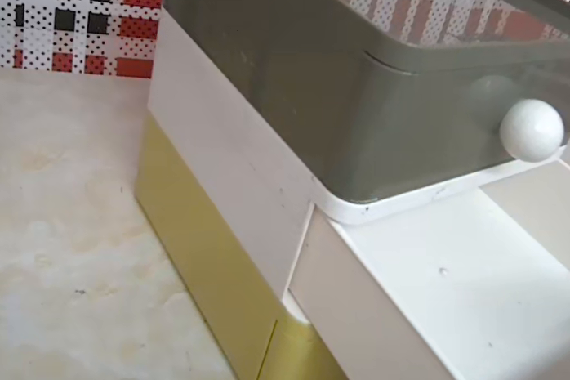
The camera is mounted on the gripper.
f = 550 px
Nearer to camera: the drawer seen at (478,304), or the white knob? Closer: the white knob
